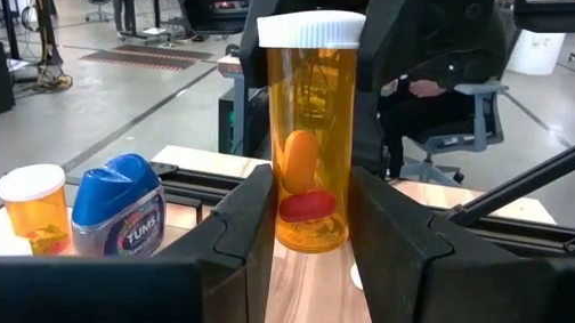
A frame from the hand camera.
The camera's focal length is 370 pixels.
What distance is the white cap from the camera at? Round it. About 9 cm from the camera.
